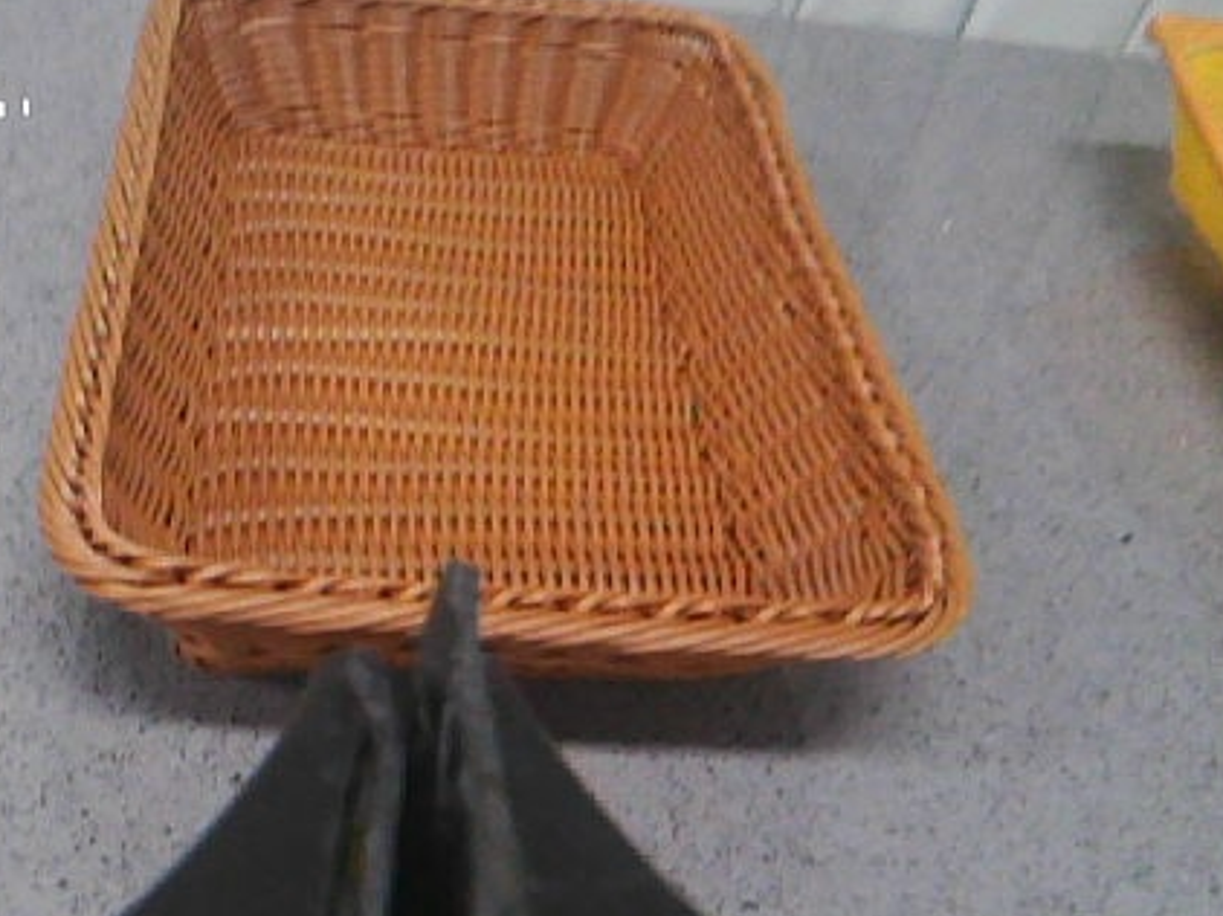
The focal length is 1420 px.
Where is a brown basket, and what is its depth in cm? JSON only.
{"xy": [465, 273], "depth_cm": 53.7}
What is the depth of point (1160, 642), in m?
0.459
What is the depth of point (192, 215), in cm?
51.0
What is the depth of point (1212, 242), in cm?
60.0
